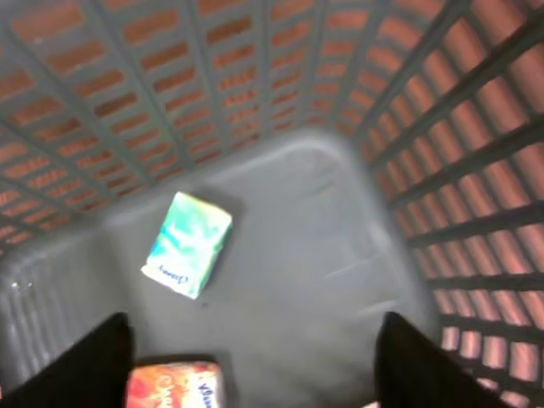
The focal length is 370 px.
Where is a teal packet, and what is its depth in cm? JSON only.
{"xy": [187, 244], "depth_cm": 30.6}
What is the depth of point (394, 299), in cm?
31.1
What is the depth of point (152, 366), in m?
0.30
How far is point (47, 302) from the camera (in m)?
0.33
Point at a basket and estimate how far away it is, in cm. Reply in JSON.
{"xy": [418, 136], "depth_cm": 23.8}
